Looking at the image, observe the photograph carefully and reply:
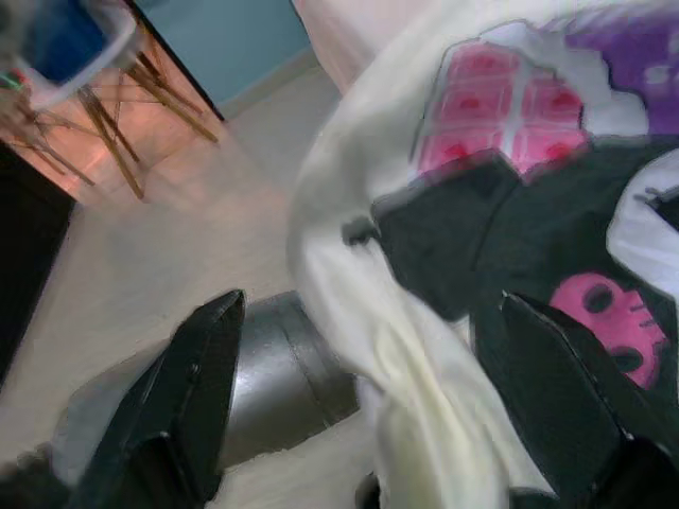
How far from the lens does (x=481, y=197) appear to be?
0.545ft

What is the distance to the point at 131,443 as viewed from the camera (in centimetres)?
6.5

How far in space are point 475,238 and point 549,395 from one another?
0.082 m

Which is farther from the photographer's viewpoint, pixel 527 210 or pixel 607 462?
pixel 527 210

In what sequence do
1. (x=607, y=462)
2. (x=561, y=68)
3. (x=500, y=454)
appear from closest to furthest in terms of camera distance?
(x=607, y=462)
(x=500, y=454)
(x=561, y=68)

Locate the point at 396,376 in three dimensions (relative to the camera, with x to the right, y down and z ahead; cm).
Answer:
(2.0, 4.5, 15.0)

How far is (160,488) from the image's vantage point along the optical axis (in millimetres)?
68

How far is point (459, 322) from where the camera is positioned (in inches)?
5.95

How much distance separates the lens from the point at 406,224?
0.177m

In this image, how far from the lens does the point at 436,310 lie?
0.519 feet

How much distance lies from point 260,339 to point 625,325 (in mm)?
169

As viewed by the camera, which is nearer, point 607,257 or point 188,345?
point 188,345

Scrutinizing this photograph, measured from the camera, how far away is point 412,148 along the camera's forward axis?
19.6cm

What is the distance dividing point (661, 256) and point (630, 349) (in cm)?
3.1

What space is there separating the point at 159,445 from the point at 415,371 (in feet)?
0.327

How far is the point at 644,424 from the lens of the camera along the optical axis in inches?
2.62

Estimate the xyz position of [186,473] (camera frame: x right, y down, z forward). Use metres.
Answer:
(-0.025, 0.037, 0.071)

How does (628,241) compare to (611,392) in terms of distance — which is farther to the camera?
(628,241)

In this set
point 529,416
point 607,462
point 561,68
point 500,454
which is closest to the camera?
point 607,462

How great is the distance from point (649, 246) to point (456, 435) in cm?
8.3

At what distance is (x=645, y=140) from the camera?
14.9 cm

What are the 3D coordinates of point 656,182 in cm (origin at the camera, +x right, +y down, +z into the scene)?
(10.2, -2.1, 13.7)
